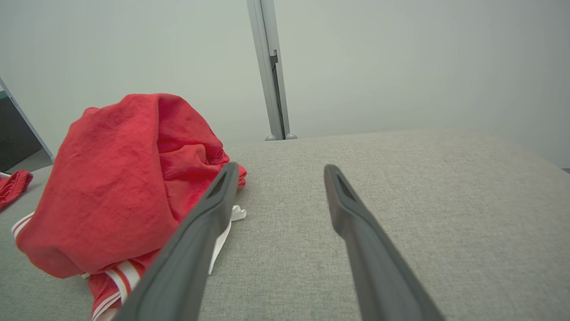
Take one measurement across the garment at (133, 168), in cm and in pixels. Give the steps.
Actual size ≈ 18.5 cm
Opposite edges: (52, 275), (185, 101)
Size in the image = sqrt((185 - 52)^2 + (275 - 101)^2) = 219 px
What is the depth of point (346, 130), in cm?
68.5
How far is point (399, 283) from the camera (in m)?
0.058
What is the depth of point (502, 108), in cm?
58.7
